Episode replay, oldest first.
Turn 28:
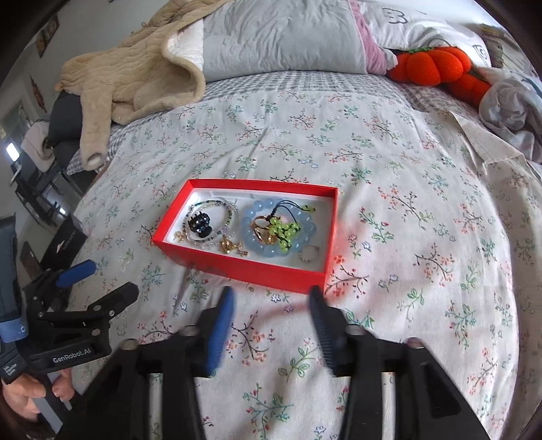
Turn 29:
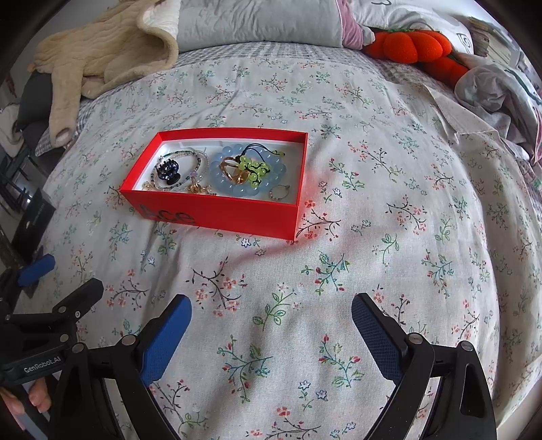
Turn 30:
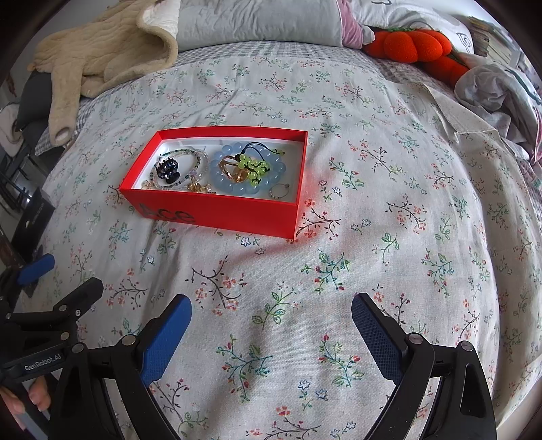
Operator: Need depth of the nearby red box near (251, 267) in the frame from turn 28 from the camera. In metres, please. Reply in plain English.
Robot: Along the camera's viewing axis, the nearby red box near (251, 267) in the frame from turn 28 is 0.173 m out.
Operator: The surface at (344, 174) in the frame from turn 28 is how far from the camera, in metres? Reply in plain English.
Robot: The image puts the surface at (344, 174) in the frame from turn 28 at a depth of 0.268 m.
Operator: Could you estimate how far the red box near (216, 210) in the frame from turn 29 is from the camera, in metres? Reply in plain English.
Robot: The depth of the red box near (216, 210) in the frame from turn 29 is 0.170 m.
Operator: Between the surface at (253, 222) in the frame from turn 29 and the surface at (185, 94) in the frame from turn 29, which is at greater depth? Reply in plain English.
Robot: Comparing how far the surface at (253, 222) in the frame from turn 29 and the surface at (185, 94) in the frame from turn 29 are from the camera, the farther is the surface at (185, 94) in the frame from turn 29.
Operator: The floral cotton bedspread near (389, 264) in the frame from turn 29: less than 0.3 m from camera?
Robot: yes
